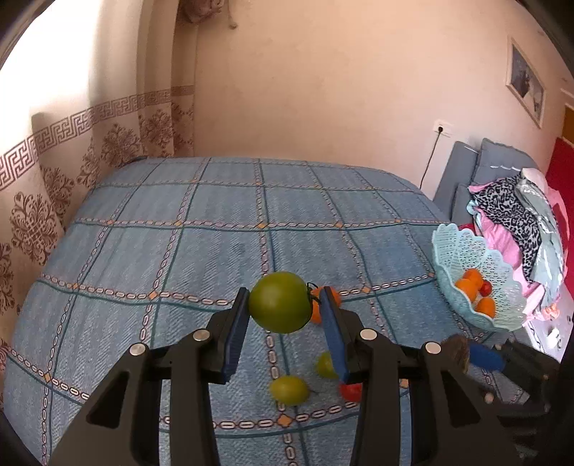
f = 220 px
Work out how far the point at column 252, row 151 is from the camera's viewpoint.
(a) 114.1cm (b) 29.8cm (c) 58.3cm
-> a
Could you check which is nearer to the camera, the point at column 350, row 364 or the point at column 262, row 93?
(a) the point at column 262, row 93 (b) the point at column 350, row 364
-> b
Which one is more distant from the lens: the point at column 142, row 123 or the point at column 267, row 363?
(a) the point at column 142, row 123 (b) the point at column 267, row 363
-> a
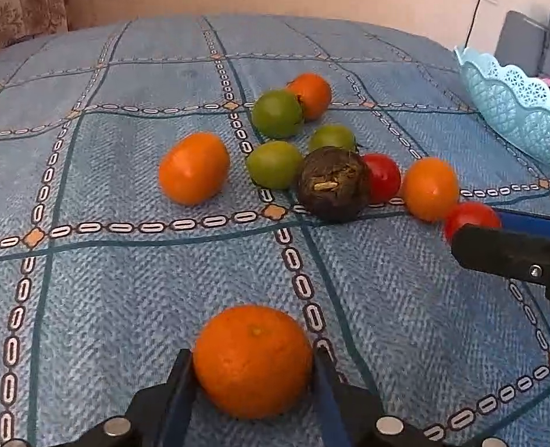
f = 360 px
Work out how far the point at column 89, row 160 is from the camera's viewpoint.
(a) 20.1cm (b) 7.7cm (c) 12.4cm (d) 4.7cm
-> a
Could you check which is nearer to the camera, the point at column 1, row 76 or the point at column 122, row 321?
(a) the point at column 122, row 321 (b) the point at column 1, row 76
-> a
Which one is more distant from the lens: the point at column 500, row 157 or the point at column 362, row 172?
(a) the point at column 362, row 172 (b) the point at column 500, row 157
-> b
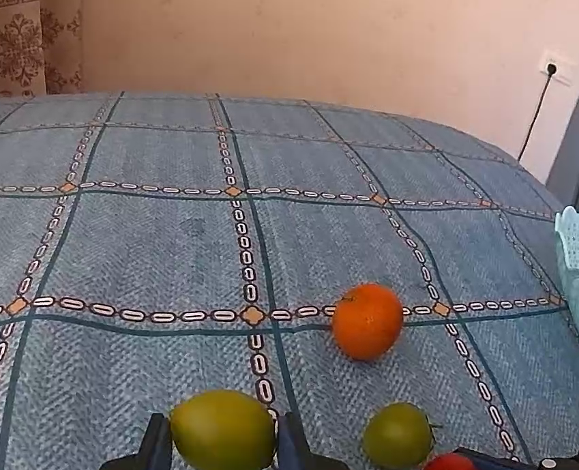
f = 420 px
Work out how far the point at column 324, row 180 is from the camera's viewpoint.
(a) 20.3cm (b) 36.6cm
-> b
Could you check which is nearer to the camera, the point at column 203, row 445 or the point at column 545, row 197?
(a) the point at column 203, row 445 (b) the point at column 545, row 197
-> a
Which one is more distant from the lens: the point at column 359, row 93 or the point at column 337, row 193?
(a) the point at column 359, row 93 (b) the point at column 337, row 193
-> a
